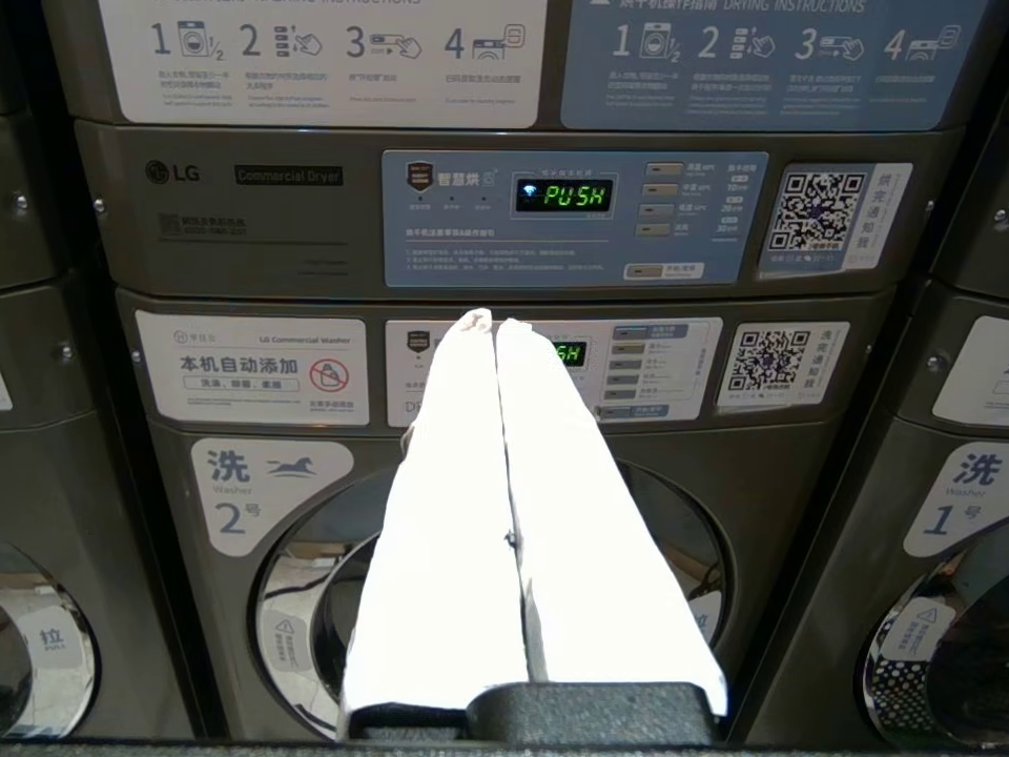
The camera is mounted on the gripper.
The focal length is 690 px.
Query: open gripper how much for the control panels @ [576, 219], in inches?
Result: Maybe 4.0 in.
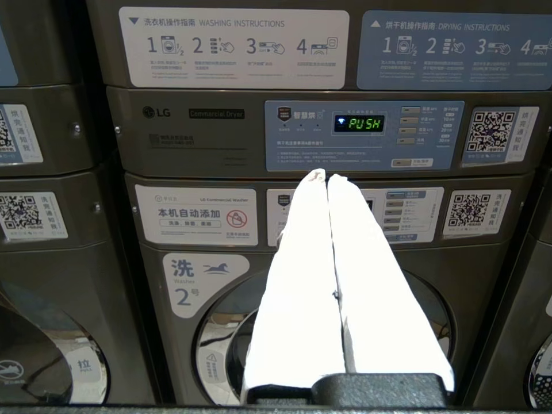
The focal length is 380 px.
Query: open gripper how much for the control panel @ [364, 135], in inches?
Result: Maybe 4.0 in.
